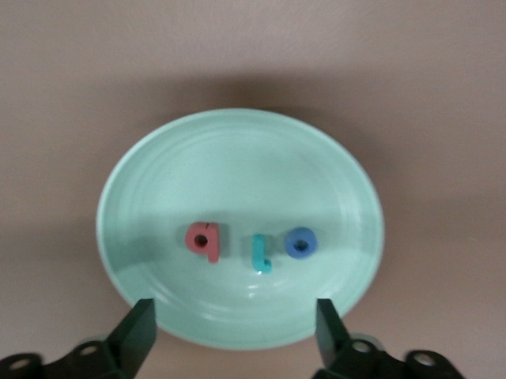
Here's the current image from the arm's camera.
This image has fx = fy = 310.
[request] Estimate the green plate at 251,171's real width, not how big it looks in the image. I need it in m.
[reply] That'd be about 0.194 metres.
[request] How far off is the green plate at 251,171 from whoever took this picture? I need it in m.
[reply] Around 0.213 metres.
